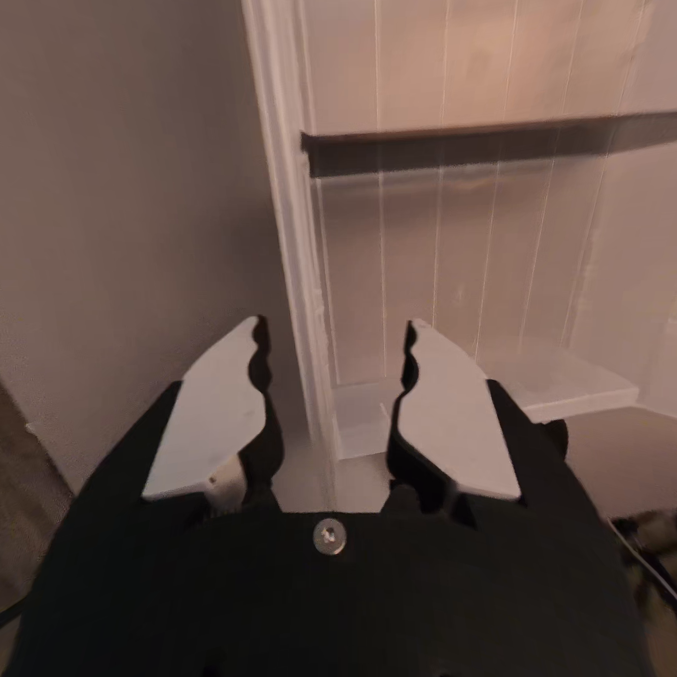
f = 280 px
The distance from the camera to the black divider at pixel column 476, row 146 comes out to 6.2 inches.
The camera depth at the point at column 312, row 26 is 5.1 inches.
From the viewpoint of this photo, the point at column 676, row 105 is 6.5 inches away.
